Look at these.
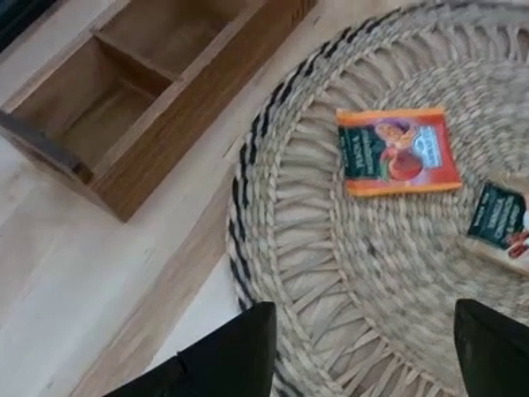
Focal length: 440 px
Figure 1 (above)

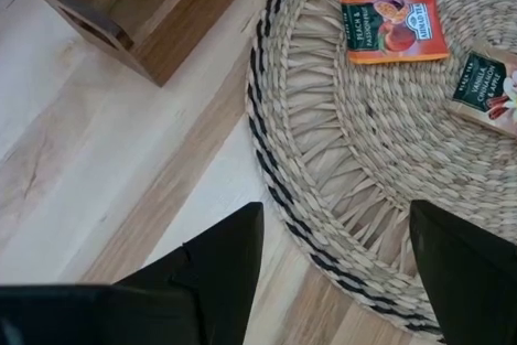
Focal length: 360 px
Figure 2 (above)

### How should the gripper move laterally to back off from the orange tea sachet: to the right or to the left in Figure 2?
left

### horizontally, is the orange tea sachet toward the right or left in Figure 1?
right

